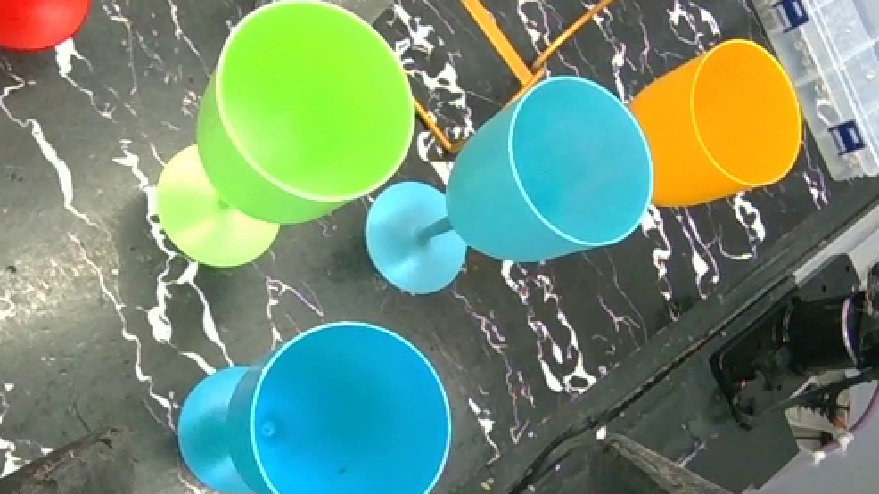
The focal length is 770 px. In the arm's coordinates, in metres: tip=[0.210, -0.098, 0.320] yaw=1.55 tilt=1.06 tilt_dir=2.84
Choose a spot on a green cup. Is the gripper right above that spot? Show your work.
Green cup: at (307, 109)
Where the gripper would land: (121, 445)
Offset right in the picture ≈ 0.059 m
Offset up in the picture ≈ 0.153 m
Picture right, in the arm's axes = (cos(yaw), sin(yaw)) = (cos(1.55), sin(1.55)) = (0.021, 1.000)
Picture up, in the arm's axes = (-sin(yaw), cos(yaw)) = (-1.000, 0.021)
Move = offset right · picture right + offset up · picture up = 0.059 · (0.021, 1.000) + 0.153 · (-1.000, 0.021) = (-0.152, 0.062) m
New position = tip + move = (0.210, -0.098) + (-0.152, 0.062) = (0.058, -0.036) m
Length of the move = √((-0.152)² + 0.062²) = 0.164 m
Lined up (within 0.02 m)? 0.164 ≥ 0.02, so no
